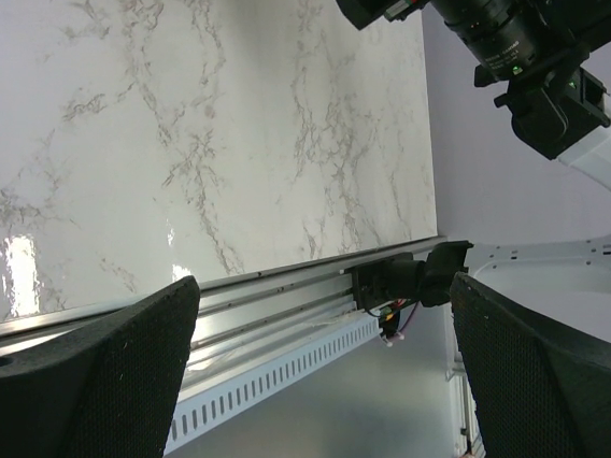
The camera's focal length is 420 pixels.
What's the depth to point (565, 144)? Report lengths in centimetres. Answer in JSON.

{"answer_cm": 37.1}

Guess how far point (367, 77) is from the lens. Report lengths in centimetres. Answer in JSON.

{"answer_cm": 68.5}

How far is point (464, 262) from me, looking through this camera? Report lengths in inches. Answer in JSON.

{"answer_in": 22.6}

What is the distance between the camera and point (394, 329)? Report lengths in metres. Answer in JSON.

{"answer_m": 0.697}

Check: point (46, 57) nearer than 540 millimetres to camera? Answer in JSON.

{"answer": true}

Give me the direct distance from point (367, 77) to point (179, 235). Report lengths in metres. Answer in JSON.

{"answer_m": 0.445}

